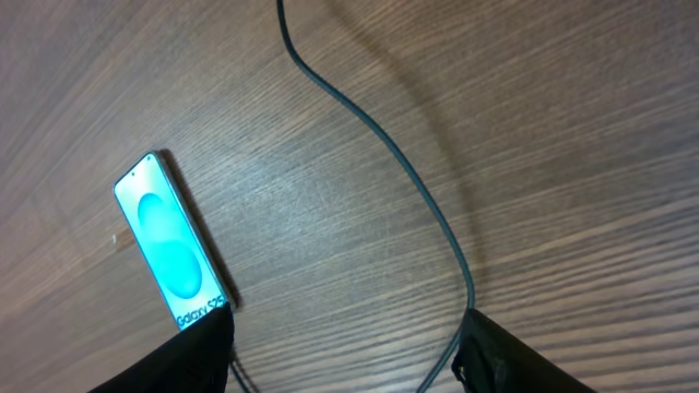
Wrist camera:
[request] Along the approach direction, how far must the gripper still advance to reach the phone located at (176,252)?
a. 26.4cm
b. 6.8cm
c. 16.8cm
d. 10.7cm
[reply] c
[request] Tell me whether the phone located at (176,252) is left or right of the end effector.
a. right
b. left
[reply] b
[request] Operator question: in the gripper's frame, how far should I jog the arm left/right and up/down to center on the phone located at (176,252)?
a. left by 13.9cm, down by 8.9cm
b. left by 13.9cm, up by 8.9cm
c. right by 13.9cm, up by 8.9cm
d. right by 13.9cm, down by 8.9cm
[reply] a
